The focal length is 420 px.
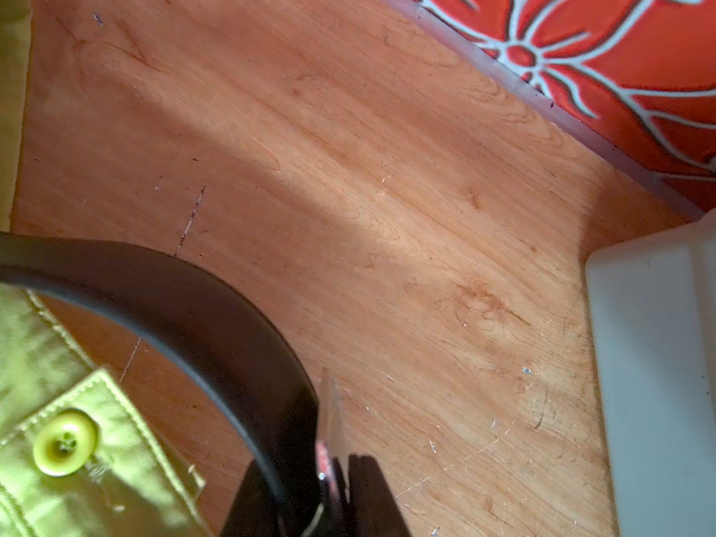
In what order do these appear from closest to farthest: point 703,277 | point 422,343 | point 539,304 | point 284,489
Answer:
point 284,489, point 703,277, point 422,343, point 539,304

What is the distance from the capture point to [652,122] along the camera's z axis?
13.33 inches

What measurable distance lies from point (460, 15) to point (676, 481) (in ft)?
1.053

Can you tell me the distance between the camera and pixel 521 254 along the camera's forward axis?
0.327 m

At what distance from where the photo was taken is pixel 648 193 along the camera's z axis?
36.7 cm

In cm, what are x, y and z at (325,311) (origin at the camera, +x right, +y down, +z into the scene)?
(-2.3, 2.6, 28.1)

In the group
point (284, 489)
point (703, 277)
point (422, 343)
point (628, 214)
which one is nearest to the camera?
point (284, 489)

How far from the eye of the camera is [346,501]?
0.077 m

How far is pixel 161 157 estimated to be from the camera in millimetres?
259

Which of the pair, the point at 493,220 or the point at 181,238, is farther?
the point at 493,220

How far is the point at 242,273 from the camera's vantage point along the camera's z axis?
268 millimetres

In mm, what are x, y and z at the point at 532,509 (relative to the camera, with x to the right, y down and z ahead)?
(116, 152, 311)

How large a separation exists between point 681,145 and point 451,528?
313 mm

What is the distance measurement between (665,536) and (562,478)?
0.188 feet

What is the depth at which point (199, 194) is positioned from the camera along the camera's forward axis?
265mm

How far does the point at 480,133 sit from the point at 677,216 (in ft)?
0.597

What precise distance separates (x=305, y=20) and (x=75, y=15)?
0.505 ft

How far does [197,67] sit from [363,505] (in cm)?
28.1

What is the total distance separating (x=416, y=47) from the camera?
322 mm

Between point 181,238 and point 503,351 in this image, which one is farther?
point 503,351

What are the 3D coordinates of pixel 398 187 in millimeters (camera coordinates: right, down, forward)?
(27, -55, 305)

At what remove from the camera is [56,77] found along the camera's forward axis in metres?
0.245

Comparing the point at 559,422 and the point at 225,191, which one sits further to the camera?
the point at 559,422
